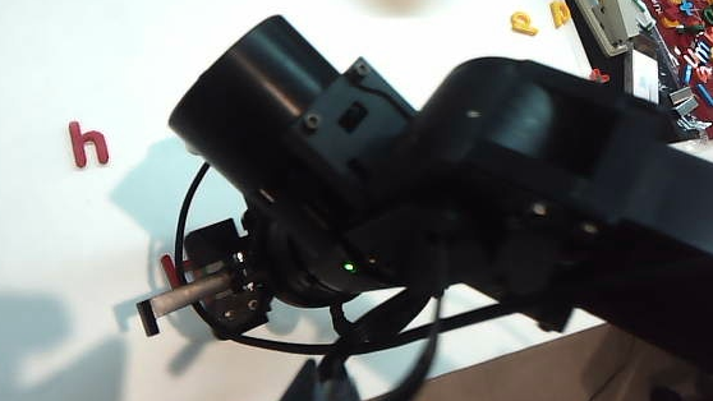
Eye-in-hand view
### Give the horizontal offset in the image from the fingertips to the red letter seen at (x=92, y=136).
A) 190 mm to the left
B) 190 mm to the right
A

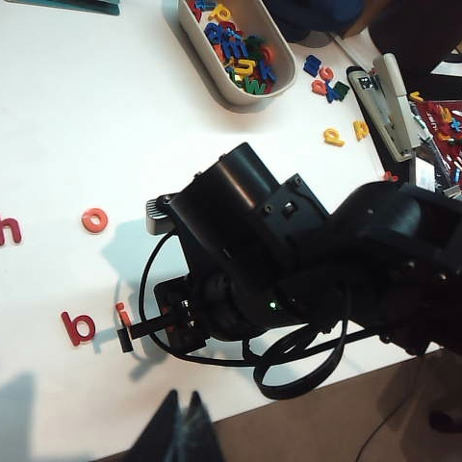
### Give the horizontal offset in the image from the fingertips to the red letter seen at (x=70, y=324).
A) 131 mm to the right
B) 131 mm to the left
B

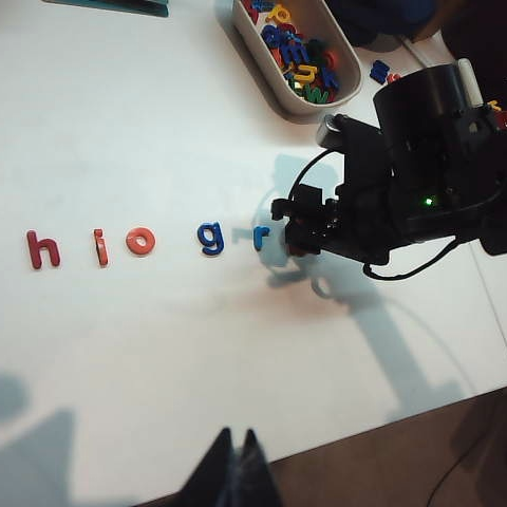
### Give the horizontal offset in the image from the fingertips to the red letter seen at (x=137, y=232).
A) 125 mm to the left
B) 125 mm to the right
A

